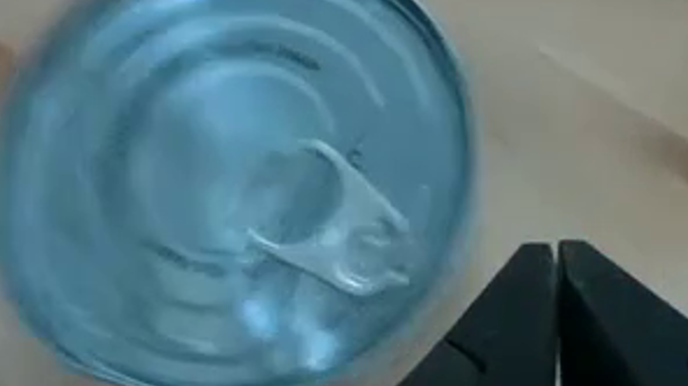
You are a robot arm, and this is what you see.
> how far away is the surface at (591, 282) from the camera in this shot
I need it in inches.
~3.4 in.
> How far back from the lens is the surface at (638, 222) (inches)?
~6.0 in.
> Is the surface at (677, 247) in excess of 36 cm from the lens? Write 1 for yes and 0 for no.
0
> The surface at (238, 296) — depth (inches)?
~5.5 in.
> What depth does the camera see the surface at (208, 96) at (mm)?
~146 mm.
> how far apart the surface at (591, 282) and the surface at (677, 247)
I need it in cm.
~7.6 cm.
